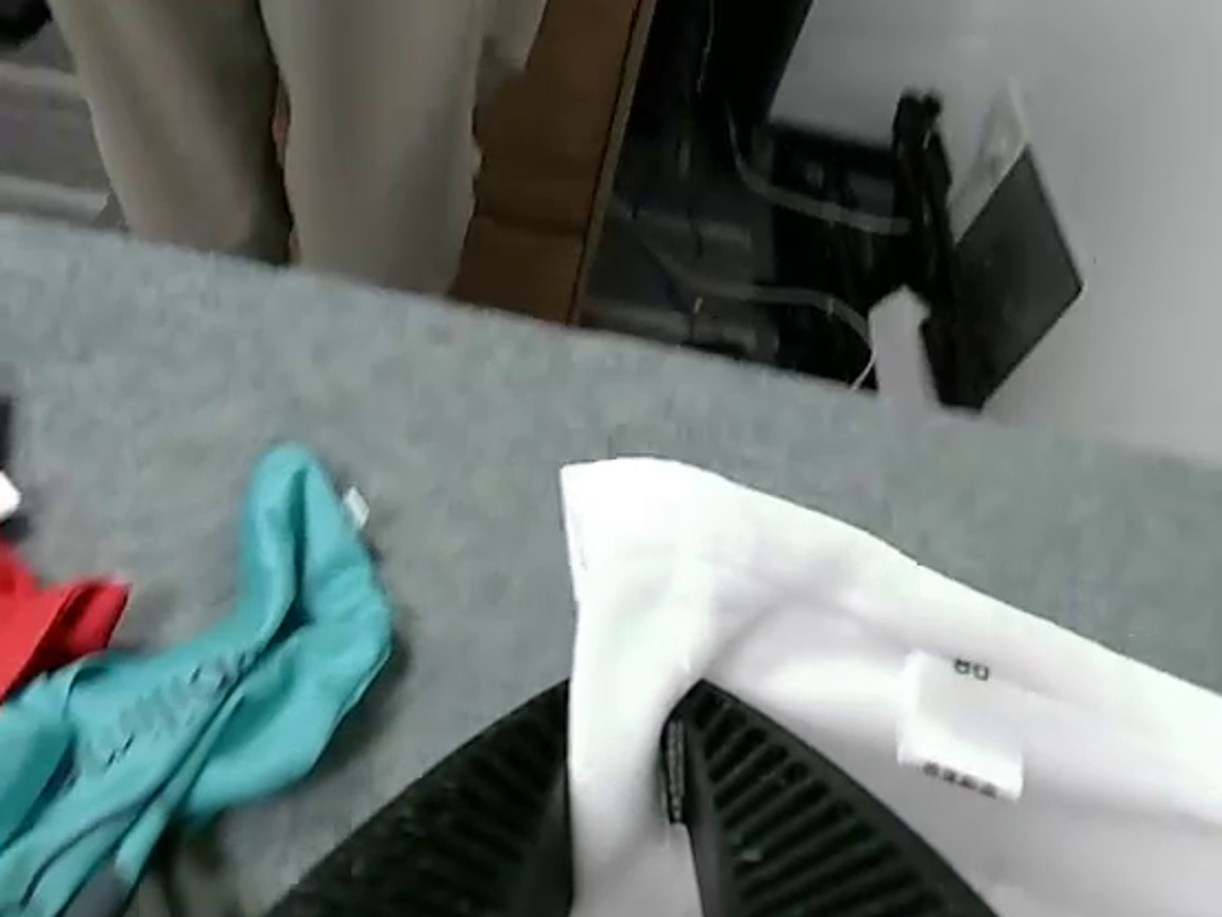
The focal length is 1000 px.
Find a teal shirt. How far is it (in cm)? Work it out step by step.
Pixel: (195, 683)
Endpoints: (63, 667), (215, 814)
Size in the image = √((215 − 63)² + (814 − 667)²) = 211 px
Actual size ≈ 8.0 cm
Depth = focal length × actual size ÷ size in the image = 1000 × 8.0 ÷ 211 = 37.9 cm
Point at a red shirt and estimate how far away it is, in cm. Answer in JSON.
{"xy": [56, 619], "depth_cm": 38.9}
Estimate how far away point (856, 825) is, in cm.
9.9
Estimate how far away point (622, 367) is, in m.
0.555
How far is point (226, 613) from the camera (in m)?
0.428
